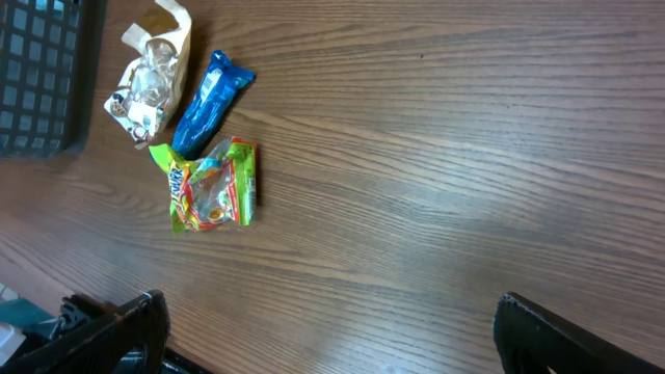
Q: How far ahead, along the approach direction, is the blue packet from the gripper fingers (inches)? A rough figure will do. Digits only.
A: 15
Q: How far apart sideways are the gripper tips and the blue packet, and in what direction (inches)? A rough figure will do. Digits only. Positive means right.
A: -5
